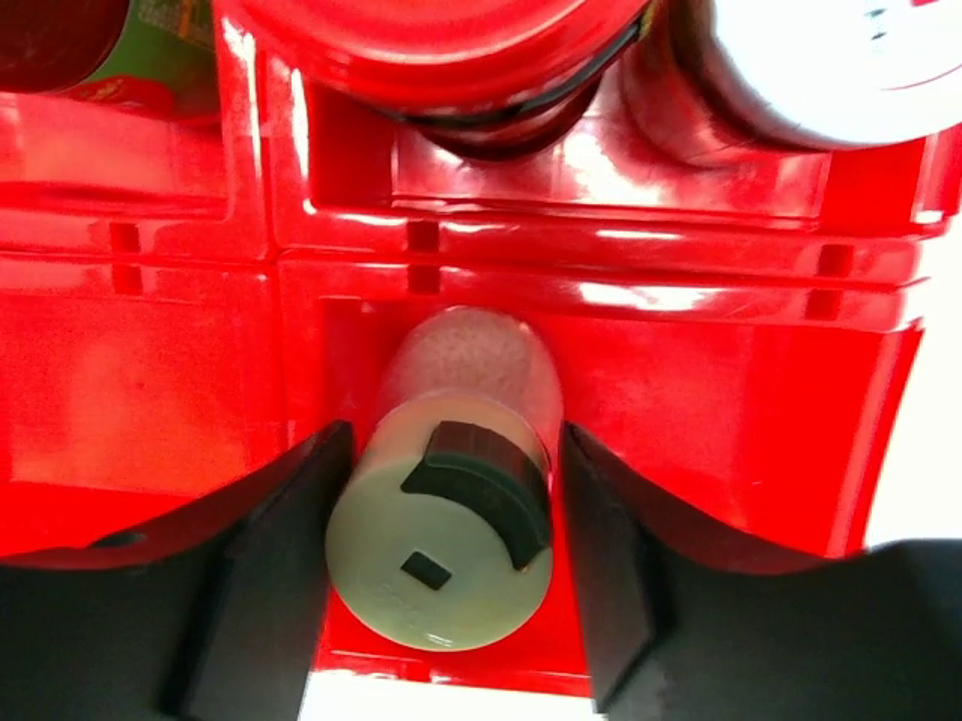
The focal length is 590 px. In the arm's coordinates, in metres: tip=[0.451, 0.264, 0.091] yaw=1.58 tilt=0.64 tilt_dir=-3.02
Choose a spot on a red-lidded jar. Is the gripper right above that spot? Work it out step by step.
Red-lidded jar: pixel (492, 75)
Where the gripper would land: (456, 434)
Error right in the picture ~ 0.014 m
Error up in the picture ~ 0.069 m
Picture right, in the arm's axes = (cos(yaw), sin(yaw)) = (cos(1.58), sin(1.58)) = (-0.009, 1.000)
Picture up, in the arm's axes = (-sin(yaw), cos(yaw)) = (-1.000, -0.009)
Move = error right * picture right + error up * picture up = 0.014 * (-0.009, 1.000) + 0.069 * (-1.000, -0.009) = (-0.069, 0.013) m
Goal = tip + move = (0.451, 0.264) + (-0.069, 0.013) = (0.382, 0.277) m
Distance to move = sqrt((-0.069)**2 + 0.013**2) = 0.070 m
Lined up (within 0.02 m)? 0.070 >= 0.02, so no
